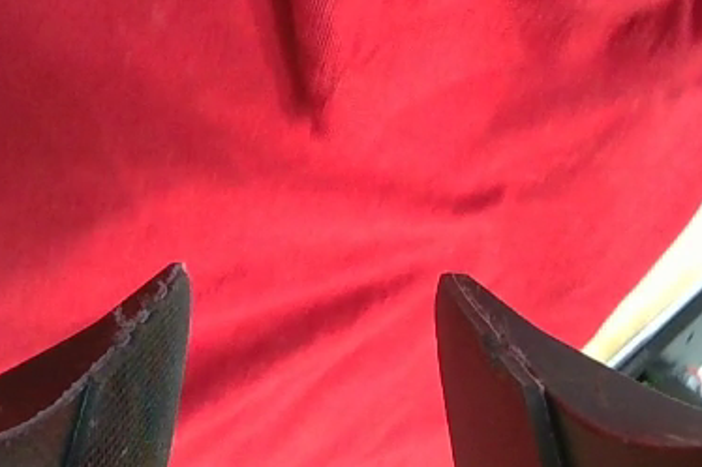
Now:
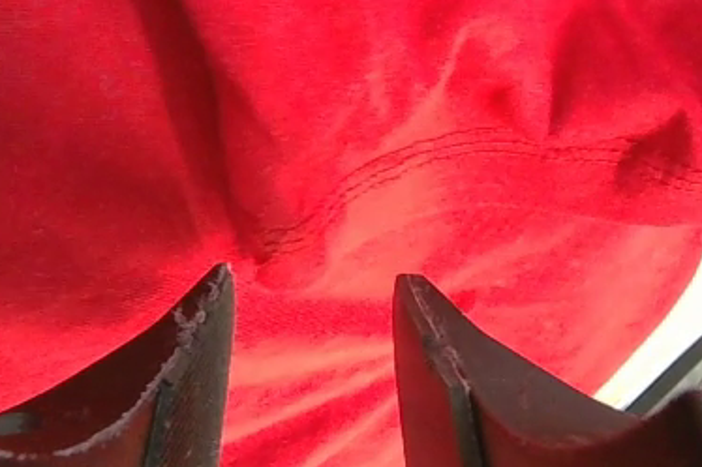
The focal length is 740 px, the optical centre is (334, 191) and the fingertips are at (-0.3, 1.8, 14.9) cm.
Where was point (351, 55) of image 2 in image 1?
out of view
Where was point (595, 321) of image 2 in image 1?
[618, 223]
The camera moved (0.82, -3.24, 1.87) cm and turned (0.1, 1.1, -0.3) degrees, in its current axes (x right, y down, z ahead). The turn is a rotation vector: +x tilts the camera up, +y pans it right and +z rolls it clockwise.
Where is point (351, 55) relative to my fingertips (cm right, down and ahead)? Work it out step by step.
In image 1: out of view, so can't triangulate
Depth ≈ 13.0 cm
Right of the camera = (x − centre x) × depth ÷ focal length = (351 − 334) × 13.0 ÷ 740 = 0.3 cm
Down from the camera = (y − centre y) × depth ÷ focal length = (55 − 191) × 13.0 ÷ 740 = -2.4 cm
Offset = (right, down, depth) − fingertips = (0.3, -2.4, 13.0) − (-0.3, 1.8, 14.9) = (0.6, -4.2, -1.9) cm
Would the fingertips close on that exact spot? no
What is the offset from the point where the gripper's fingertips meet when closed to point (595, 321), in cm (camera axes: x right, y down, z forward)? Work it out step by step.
In image 1: (618, 223)
Lens distortion: small
Corrected for the turn = (618, 223) rotated by (-0.1, -1.1, 0.3) degrees = (602, 226)
Shift in y = 226 − 321 = -95 px
Pixels from centre = 226 − 191 = 35 px
Depth = (focal length × move down − pixels from centre × move ahead) ÷ shift = (740 × (-3.24) − 35 × 1.87) ÷ (-95) = (-2397.6 − 65.45) ÷ (-95) = -2463.05 ÷ (-95) = 25.9 cm
Right of the camera = (x − centre x) × depth ÷ focal length = (595 − 334) × 25.9 ÷ 740 = 9.1 cm
Down from the camera = (y − centre y) × depth ÷ focal length = (321 − 191) × 25.9 ÷ 740 = 4.5 cm
Offset = (right, down, depth) − fingertips = (9.1, 4.5, 25.9) − (-0.3, 1.8, 14.9) = (9.4, 2.7, 11.0) cm
Would the fingertips close on that exact spot? no
